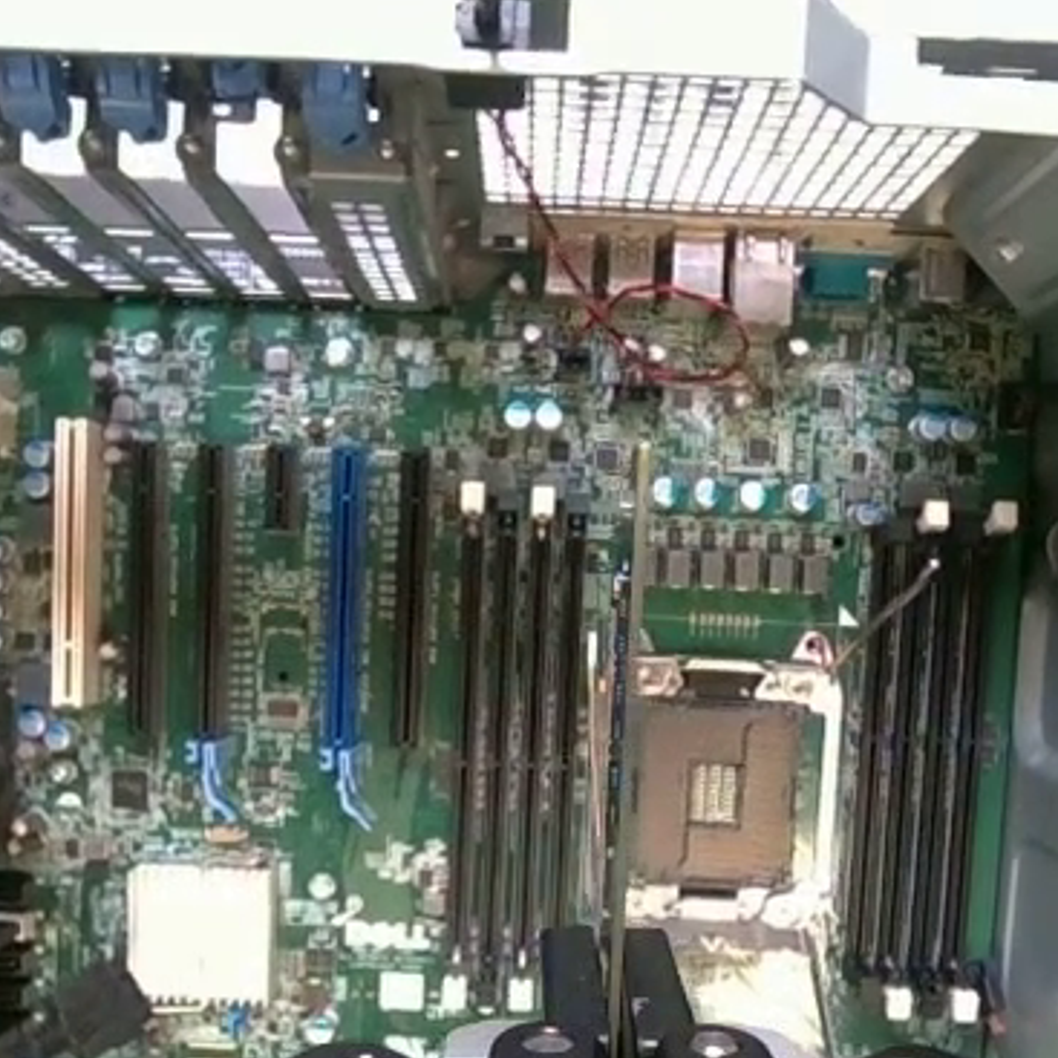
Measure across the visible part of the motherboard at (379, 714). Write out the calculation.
Real size ≈ 31.1 cm
Endpoints: (9, 734), (1011, 680)
Size in the image = √((1011 − 9)² + (734 − 680)²) = 1003 px
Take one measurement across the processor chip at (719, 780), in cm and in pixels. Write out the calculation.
Real size ≈ 5.7 cm
Endpoints: (715, 887), (722, 706)
Size in the image = √((722 − 715)² + (887 − 706)²) = 181 px
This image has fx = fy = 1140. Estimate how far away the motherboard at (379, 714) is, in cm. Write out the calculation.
Depth = focal length × real size ÷ size in the image = 1140 × 31.1 ÷ 1003 = 35.3 cm
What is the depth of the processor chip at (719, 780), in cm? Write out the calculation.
Depth = focal length × real size ÷ size in the image = 1140 × 5.7 ÷ 181 = 35.9 cm
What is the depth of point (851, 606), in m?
0.349
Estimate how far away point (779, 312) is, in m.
0.314
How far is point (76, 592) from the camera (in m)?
0.337
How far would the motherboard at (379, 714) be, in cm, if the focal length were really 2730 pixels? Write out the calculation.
Depth = focal length × real size ÷ size in the image = 2730 × 31.1 ÷ 1003 = 84.6 cm
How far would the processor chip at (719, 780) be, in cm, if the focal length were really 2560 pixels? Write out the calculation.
Depth = focal length × real size ÷ size in the image = 2560 × 5.7 ÷ 181 = 80.6 cm
